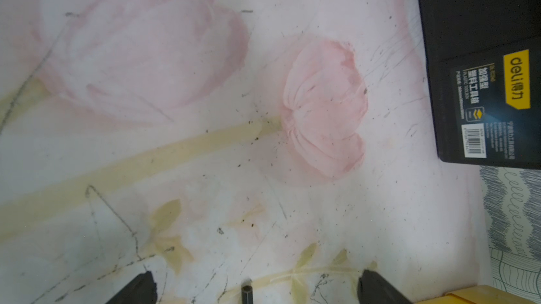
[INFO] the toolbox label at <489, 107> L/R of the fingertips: Right.
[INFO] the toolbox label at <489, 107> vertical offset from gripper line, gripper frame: Up 3.0 centimeters.
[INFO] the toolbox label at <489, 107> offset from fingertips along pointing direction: 17.7 centimeters.
